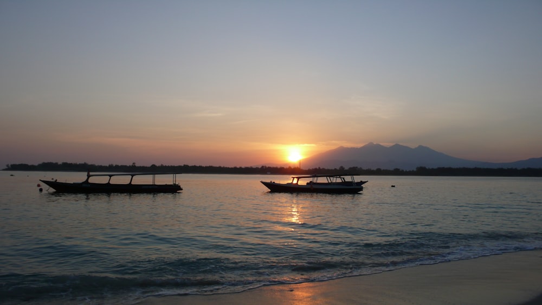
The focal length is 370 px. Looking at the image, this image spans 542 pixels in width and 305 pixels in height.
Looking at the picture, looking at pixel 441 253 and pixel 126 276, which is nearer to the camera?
pixel 126 276

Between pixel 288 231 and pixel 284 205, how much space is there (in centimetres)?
1962

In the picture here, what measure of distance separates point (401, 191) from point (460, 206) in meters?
31.8

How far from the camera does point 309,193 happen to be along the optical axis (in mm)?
66312

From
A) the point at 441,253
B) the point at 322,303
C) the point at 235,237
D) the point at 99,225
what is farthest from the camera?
the point at 99,225

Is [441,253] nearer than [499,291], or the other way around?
[499,291]

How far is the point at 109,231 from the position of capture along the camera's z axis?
22.5 metres

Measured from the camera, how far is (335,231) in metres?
23.2

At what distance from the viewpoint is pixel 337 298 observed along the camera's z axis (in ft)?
32.3

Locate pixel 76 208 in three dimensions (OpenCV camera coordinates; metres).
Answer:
(-19.15, 5.56, 36.06)

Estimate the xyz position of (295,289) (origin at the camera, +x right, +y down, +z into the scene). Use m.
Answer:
(0.72, 4.07, 10.86)

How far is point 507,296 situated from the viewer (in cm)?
997

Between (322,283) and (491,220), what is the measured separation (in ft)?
79.1

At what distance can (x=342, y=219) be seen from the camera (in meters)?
30.2

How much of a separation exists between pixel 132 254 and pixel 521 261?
16.2 meters

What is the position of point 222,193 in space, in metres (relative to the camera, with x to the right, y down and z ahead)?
(-8.59, 7.19, 64.75)

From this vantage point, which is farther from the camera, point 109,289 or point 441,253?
point 441,253

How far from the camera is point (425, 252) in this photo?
16969 millimetres

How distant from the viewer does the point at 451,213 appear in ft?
113

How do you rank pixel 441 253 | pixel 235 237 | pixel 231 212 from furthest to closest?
1. pixel 231 212
2. pixel 235 237
3. pixel 441 253

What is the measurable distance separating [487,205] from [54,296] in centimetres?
4575

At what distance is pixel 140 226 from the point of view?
2466cm

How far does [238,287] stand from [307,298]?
2350 millimetres
